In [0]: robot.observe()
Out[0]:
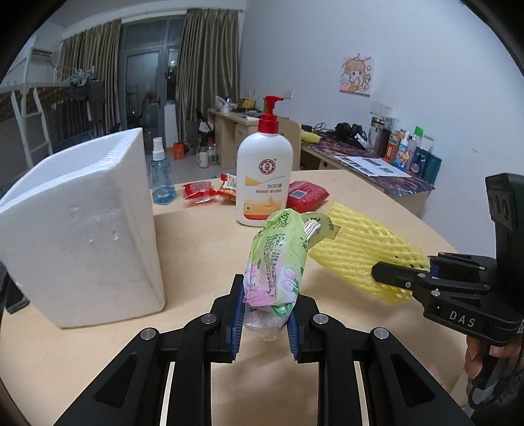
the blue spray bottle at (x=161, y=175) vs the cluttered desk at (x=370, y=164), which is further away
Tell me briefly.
The cluttered desk is further away.

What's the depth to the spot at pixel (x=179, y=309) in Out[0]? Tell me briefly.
Maybe 7.6 inches.

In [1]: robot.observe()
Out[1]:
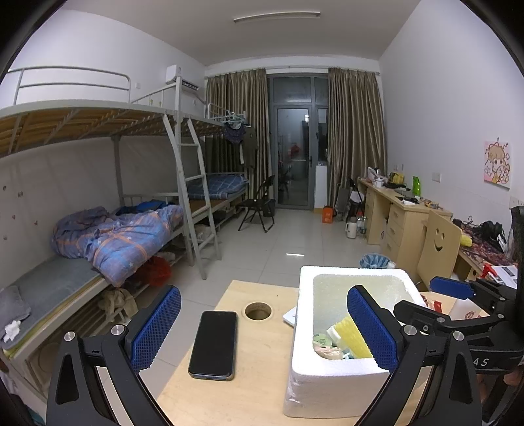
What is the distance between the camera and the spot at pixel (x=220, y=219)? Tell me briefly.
About 118.0 inches.

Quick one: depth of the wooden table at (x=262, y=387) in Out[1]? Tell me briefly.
It's roughly 9.8 inches from the lens.

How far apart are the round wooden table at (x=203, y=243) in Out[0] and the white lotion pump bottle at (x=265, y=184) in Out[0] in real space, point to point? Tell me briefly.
~4.8 inches

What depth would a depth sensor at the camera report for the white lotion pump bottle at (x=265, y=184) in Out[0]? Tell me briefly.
Its depth is about 11.0 inches.

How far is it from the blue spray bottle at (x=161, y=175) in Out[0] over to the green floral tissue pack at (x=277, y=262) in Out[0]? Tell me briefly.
It comes to 13.0 inches.

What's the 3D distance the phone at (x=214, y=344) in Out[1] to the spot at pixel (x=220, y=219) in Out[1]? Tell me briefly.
They're about 108.6 inches apart.

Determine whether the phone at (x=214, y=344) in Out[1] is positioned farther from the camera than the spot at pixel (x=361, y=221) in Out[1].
no

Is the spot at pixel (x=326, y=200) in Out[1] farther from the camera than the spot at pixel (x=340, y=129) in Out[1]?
yes

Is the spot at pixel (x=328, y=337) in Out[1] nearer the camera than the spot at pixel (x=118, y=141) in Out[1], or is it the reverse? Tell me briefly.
The spot at pixel (x=328, y=337) in Out[1] is the nearer one.

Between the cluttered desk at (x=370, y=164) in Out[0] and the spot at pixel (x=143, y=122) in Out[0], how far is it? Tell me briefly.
It comes to 140.5 inches.

